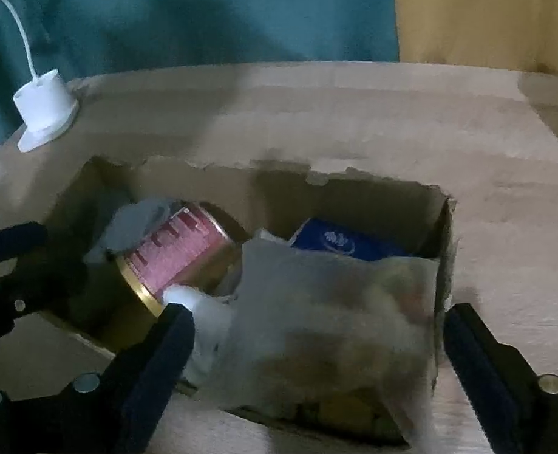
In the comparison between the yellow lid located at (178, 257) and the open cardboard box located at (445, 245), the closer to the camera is the open cardboard box.
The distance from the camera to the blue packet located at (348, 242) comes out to 19.3 cm.
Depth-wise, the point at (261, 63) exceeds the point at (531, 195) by 23.1 cm.
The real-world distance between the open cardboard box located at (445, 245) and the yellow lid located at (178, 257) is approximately 13.9 cm.
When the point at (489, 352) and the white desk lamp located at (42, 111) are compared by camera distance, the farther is the white desk lamp located at (42, 111).
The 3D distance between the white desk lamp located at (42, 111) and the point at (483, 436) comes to 61.6 cm.
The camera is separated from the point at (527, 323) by 17.8 cm.
